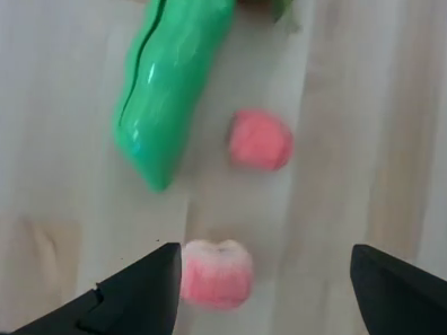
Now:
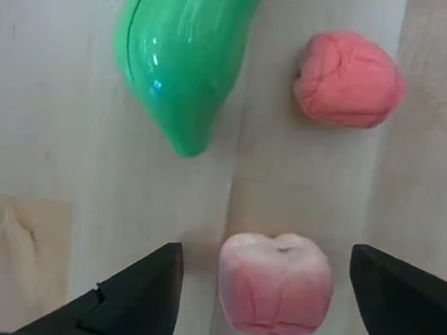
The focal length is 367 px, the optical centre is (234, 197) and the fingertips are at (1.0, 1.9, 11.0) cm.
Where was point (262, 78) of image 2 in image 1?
[207, 139]
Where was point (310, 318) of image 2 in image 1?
[240, 294]
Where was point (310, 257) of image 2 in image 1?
[238, 255]
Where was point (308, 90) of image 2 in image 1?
[235, 148]
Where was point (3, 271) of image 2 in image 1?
[34, 269]
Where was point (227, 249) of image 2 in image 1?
[186, 251]
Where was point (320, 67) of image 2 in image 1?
[240, 134]
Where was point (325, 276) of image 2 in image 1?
[249, 267]
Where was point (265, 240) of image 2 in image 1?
[211, 244]
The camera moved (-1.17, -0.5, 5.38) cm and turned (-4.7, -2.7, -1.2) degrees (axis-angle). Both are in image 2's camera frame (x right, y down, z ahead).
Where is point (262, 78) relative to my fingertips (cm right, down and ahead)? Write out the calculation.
In image 1: (207, 139)
Lens distortion: small
Corrected for the turn = (207, 139) rotated by (4.7, 2.7, 1.2) degrees = (226, 107)
Disparity in x = 226 - 262 = -36 px
Pixels from centre = 226 - 234 = -8 px
Depth = (focal length * move right - pixels from centre * move ahead) / disparity = (367 * (-1.17) - (-8) * 5.38) / (-36) = (-429.39 - (-43.04)) / (-36) = -386.35 / (-36) = 10.7 cm
Right of the camera = (x - centre x) * depth / focal length = (262 - 234) * 10.7 / 367 = 0.8 cm
Down from the camera = (y - centre y) * depth / focal length = (78 - 197) * 10.7 / 367 = -3.5 cm
From the fingertips = (right, down, depth) - fingertips = (0.8, -3.5, 10.7) - (1.0, 1.9, 11.0) = (-0.2, -5.4, -0.3) cm
Between the fingers? no
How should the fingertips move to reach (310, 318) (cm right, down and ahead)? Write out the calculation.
In image 1: (240, 294)
Lens distortion: small
Corrected for the turn = (240, 294) rotated by (4.7, 2.7, 1.2) degrees = (255, 263)
Disparity in x = 255 - 310 = -55 px
Pixels from centre = 255 - 234 = 21 px
Depth = (focal length * move right - pixels from centre * move ahead) / disparity = (367 * (-1.17) - 21 * 5.38) / (-55) = (-429.39 - 112.98) / (-55) = -542.37 / (-55) = 9.9 cm
Right of the camera = (x - centre x) * depth / focal length = (310 - 234) * 9.9 / 367 = 2.1 cm
Down from the camera = (y - centre y) * depth / focal length = (318 - 197) * 9.9 / 367 = 3.3 cm
From the fingertips = (right, down, depth) - fingertips = (2.1, 3.3, 9.9) - (1.0, 1.9, 11.0) = (1.1, 1.4, -1.1) cm
Between the fingers? yes
